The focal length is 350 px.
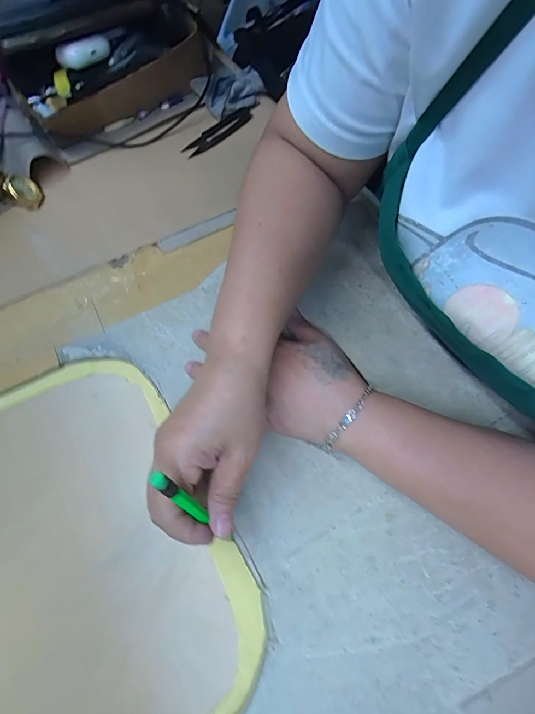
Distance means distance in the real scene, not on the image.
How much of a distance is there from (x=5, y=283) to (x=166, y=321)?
189 millimetres

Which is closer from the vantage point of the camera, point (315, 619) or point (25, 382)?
point (315, 619)

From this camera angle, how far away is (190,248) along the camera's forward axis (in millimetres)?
361

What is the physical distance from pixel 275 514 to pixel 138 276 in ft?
0.821

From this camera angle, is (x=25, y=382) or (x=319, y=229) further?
(x=25, y=382)

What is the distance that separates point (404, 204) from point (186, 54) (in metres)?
0.394

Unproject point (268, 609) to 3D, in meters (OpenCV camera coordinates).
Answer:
(0.001, 0.168, 0.235)

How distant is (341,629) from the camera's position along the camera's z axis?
0.231 meters

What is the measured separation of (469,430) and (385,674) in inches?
6.43

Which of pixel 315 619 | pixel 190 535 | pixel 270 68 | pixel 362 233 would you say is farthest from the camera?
pixel 270 68

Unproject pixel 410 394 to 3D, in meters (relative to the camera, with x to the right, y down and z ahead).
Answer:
(0.121, 0.031, 0.298)

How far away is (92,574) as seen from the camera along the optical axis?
25.1cm

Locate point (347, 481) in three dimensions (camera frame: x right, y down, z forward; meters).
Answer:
(0.061, 0.095, 0.269)

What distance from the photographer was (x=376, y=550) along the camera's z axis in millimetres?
251

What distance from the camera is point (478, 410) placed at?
11.45 inches

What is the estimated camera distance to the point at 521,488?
20.5 centimetres

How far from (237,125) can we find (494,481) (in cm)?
45.8

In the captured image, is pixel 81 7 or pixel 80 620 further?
pixel 81 7

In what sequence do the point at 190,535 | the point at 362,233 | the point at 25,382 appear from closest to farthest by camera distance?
the point at 190,535, the point at 25,382, the point at 362,233

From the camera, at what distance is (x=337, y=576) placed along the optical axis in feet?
0.801

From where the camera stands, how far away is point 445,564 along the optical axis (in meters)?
0.248

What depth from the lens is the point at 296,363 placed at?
0.266m
